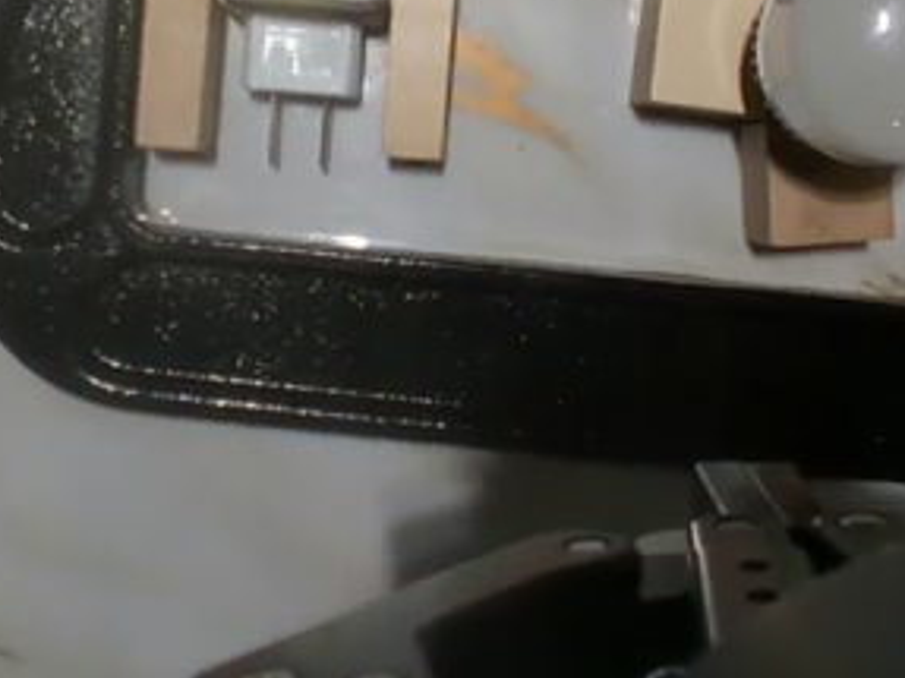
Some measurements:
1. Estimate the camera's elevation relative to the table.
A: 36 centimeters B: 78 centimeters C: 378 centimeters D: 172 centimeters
A
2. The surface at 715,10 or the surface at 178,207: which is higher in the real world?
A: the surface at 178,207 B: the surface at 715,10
B
